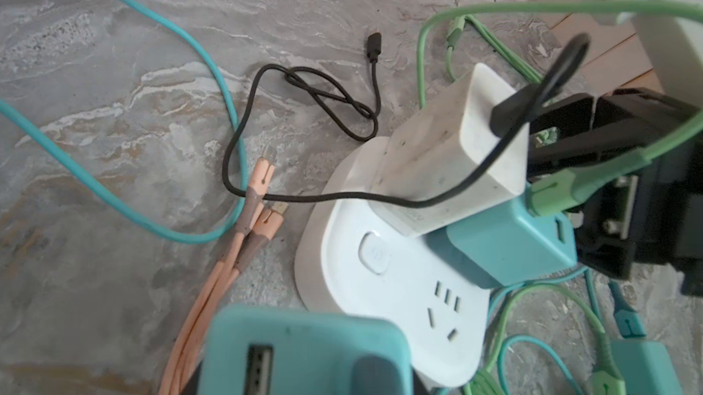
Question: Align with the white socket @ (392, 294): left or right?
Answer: Pretty sure it's right.

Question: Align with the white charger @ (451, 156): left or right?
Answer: Pretty sure it's right.

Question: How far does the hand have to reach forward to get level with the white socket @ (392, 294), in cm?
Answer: 5.1 centimeters from the fingertips.

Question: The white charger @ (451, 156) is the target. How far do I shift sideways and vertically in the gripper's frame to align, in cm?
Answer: It's 5.6 centimeters to the right and 3.5 centimeters up.

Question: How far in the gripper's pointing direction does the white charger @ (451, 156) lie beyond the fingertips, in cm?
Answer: About 5.1 centimeters.

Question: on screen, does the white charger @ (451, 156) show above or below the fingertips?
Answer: The white charger @ (451, 156) appears above the fingertips in the photo.

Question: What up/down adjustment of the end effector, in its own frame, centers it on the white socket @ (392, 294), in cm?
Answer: In the tool frame, the vertical correction needed to align with the white socket @ (392, 294) is 2.8 centimeters down.

